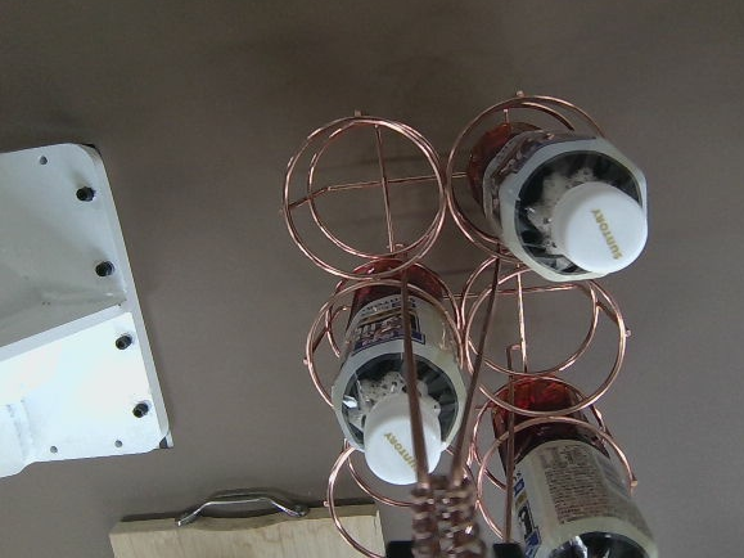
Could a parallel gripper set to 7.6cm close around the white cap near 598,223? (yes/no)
yes
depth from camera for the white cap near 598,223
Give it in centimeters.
Looks like 24.6cm.
